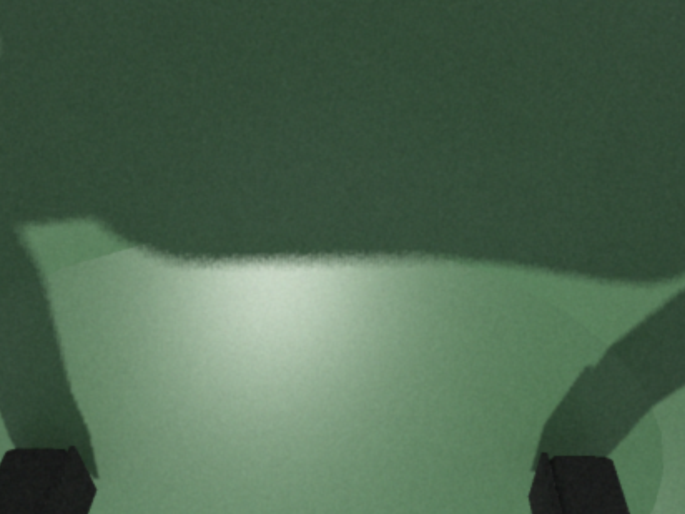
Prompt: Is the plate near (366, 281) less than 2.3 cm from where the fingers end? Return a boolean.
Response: False

